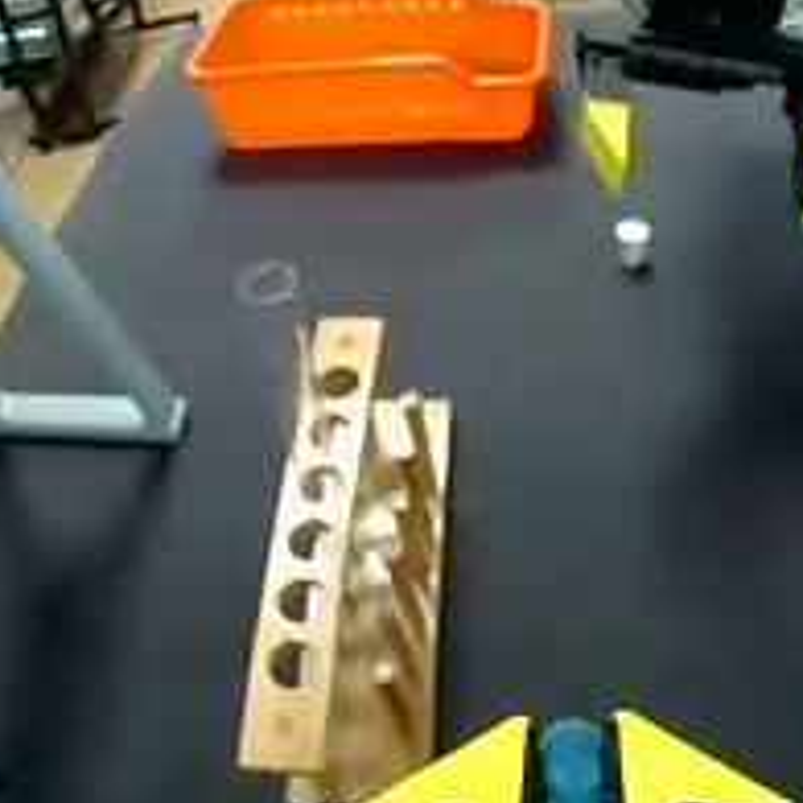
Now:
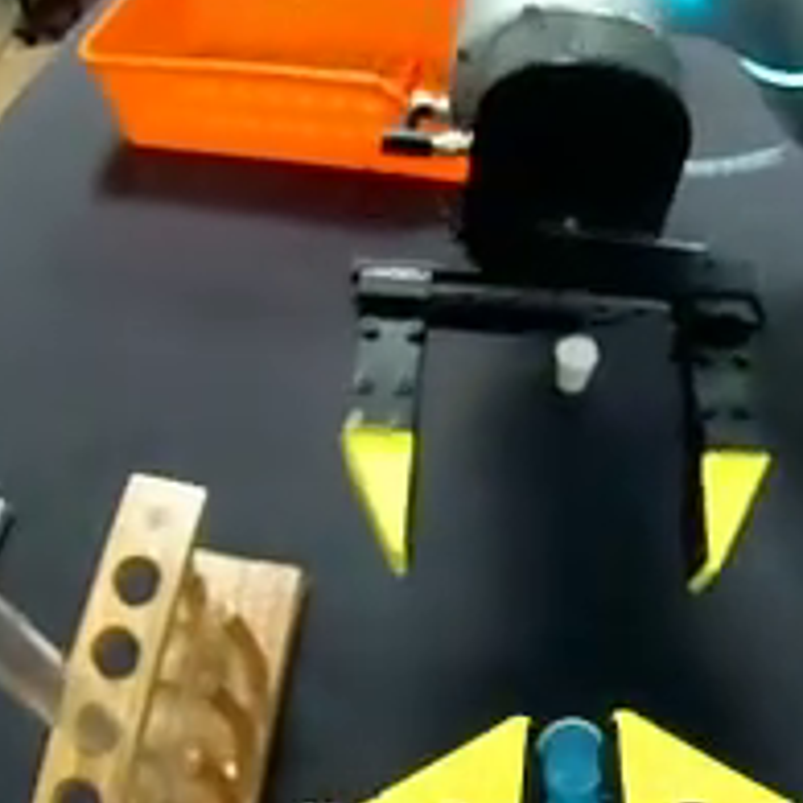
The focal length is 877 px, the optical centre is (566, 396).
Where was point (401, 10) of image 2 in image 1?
[442, 19]
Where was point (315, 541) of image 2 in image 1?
[452, 390]
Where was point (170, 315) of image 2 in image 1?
[298, 258]
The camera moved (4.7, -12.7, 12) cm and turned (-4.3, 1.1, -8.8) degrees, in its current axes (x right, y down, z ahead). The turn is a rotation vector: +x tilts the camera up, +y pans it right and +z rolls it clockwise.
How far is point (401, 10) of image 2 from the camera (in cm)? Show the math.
Match in image 1: (442, 19)
Lens distortion: too large to triangulate
Depth by eye ≈ 59.0 cm
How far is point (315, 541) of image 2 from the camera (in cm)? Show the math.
Match in image 1: (452, 390)
Lens distortion: too large to triangulate
Depth by eye ≈ 41.5 cm
